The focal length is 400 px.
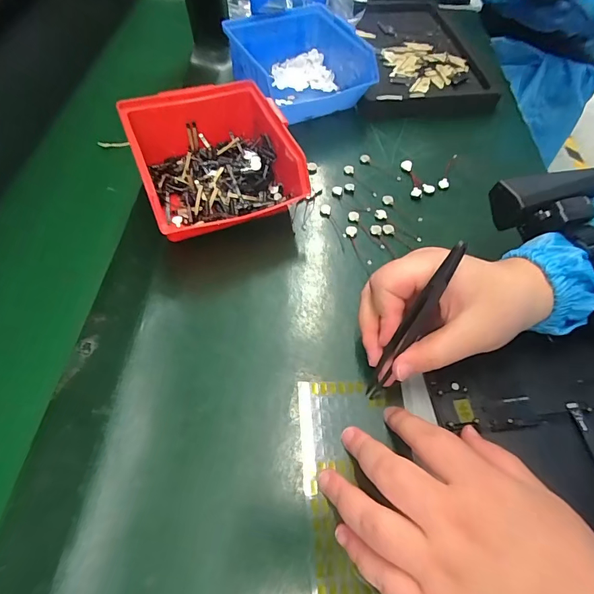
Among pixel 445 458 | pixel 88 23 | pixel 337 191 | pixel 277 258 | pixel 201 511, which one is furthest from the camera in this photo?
pixel 88 23

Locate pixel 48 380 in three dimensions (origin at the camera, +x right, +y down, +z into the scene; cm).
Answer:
(-57.1, 19.1, 91.2)

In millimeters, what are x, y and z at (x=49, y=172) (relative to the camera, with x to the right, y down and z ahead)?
(-520, -262, 835)

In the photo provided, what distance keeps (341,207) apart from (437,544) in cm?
26.6

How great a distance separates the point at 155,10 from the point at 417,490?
2.546 ft

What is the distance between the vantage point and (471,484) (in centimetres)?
19.2

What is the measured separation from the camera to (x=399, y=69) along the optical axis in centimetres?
46.6

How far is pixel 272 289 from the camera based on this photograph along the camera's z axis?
317mm

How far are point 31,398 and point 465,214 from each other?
964 millimetres

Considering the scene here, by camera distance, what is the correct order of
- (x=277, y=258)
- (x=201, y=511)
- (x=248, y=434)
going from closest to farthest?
(x=201, y=511) < (x=248, y=434) < (x=277, y=258)

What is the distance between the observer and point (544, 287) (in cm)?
24.4

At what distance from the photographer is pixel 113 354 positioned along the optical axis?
0.27 metres

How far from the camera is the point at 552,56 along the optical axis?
1.983 ft

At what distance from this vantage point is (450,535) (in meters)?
0.18

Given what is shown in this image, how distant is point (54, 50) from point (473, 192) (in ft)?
2.46

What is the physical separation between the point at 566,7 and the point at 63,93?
811 millimetres

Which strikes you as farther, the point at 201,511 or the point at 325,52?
the point at 325,52

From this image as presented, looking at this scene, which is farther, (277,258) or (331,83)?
(331,83)

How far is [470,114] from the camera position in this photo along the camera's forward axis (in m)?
0.42

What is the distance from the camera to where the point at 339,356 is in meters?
0.28

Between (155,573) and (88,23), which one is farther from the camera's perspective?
(88,23)

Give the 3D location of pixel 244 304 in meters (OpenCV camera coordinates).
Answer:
(-0.041, 0.006, 0.309)

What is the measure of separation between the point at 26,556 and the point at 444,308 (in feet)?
0.86
